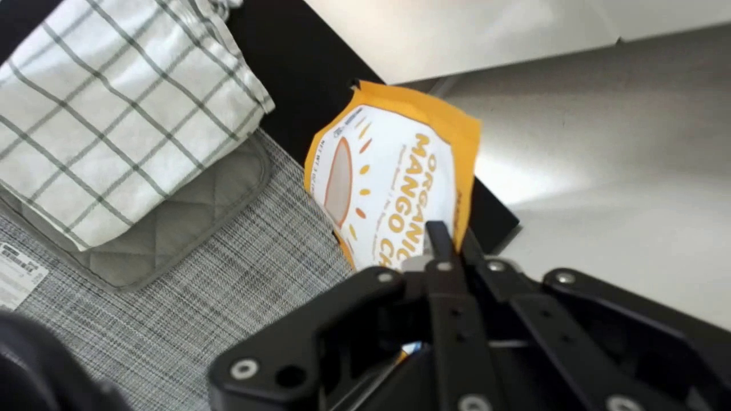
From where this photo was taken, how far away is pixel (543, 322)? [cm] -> approx. 9.5 cm
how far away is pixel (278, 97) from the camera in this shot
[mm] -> approx. 397 mm
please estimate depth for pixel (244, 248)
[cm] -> approx. 42.7 cm
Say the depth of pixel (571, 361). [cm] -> approx. 8.1 cm
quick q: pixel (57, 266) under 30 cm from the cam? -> no
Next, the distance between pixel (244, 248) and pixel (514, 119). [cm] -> approx. 43.8 cm
